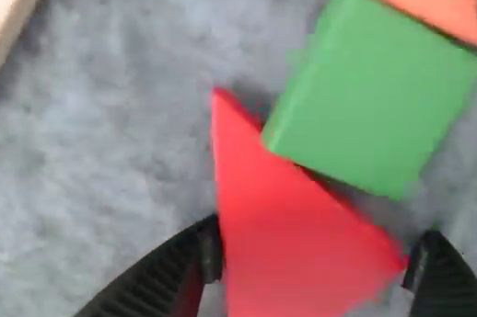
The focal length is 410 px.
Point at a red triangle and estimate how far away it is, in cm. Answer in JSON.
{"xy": [306, 260], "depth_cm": 11.0}
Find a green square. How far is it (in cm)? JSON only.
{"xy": [377, 93], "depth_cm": 8.9}
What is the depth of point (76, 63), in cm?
9.7
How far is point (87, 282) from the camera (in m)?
0.126
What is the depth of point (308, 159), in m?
0.095
